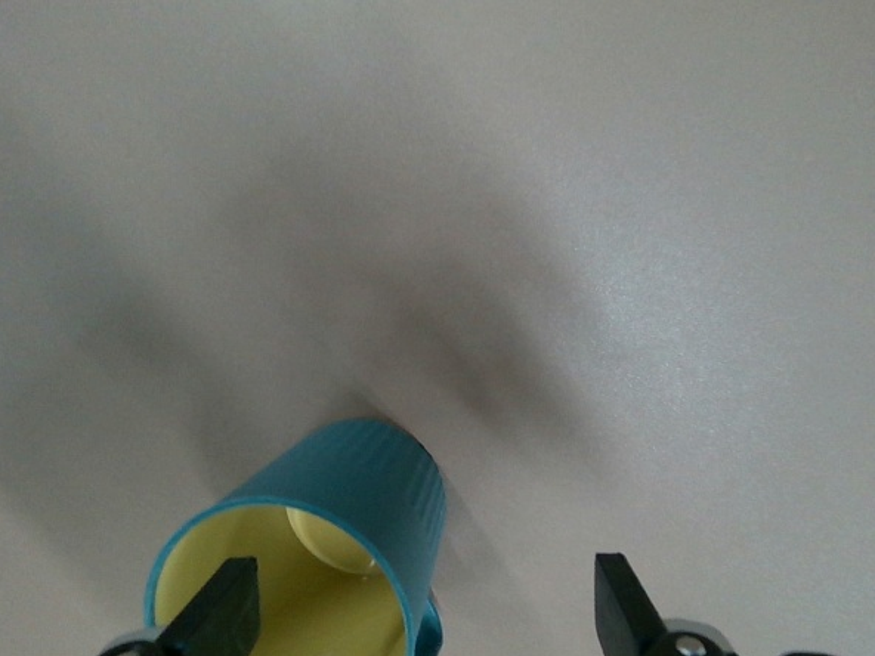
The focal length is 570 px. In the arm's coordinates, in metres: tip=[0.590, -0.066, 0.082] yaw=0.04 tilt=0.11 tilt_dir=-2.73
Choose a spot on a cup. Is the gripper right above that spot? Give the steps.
Cup: at (340, 520)
Going straight down, the gripper lands at: (456, 470)
Offset right in the picture ≈ -0.023 m
Offset up in the picture ≈ 0.015 m, ignoring height (the point only appears below the landing spot because of the viewpoint)
Picture right, in the arm's axes = (cos(yaw), sin(yaw)) = (cos(0.04), sin(0.04)) = (0.999, 0.040)
Picture up, in the arm's axes = (-sin(yaw), cos(yaw)) = (-0.040, 0.999)
Move = offset right * picture right + offset up * picture up = -0.023 * (0.999, 0.040) + 0.015 * (-0.040, 0.999) = (-0.024, 0.014) m
Goal = tip + move = (0.590, -0.066) + (-0.024, 0.014) = (0.566, -0.052) m
Distance to move = sqrt((-0.024)^2 + 0.014^2) = 0.028 m
Lined up (within 0.02 m)? 0.028 >= 0.02, so no
